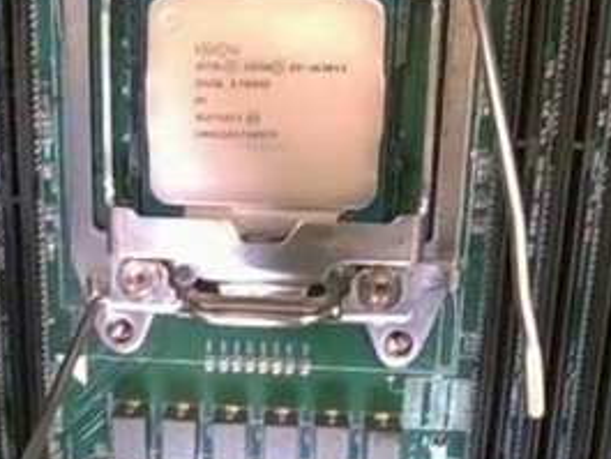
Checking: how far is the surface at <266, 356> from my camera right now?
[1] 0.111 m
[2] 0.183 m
[2]
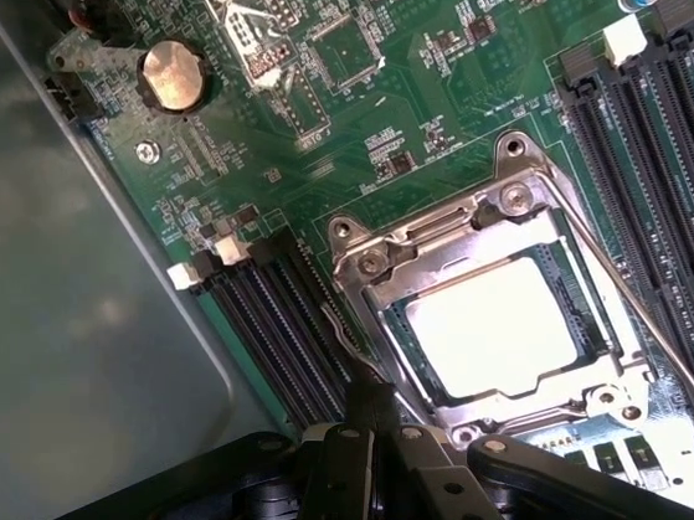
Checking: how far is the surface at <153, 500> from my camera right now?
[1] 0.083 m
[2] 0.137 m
[1]
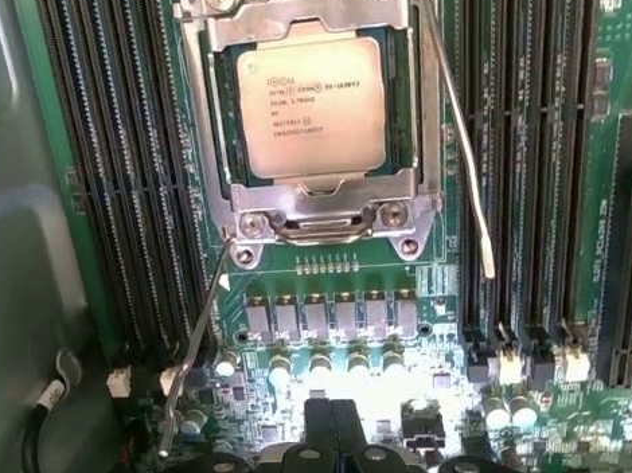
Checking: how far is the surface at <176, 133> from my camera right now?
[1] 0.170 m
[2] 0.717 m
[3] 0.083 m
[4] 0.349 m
[1]
